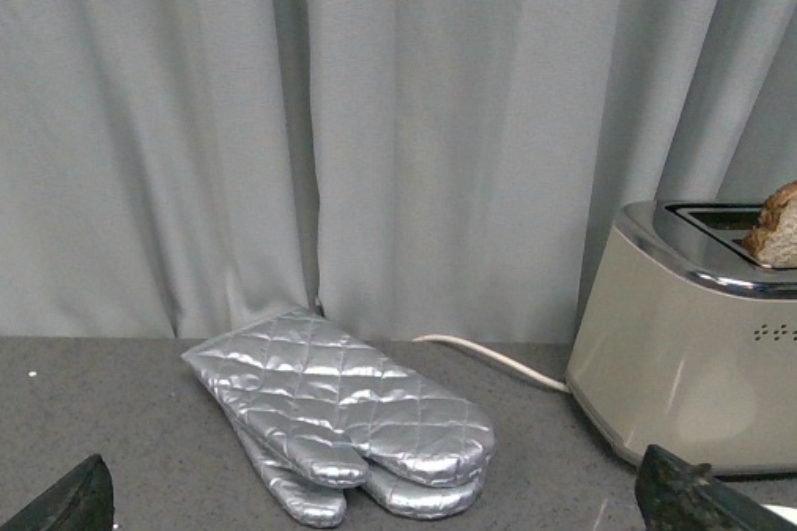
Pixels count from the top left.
| fingertip-to-toaster distance | 43 centimetres |
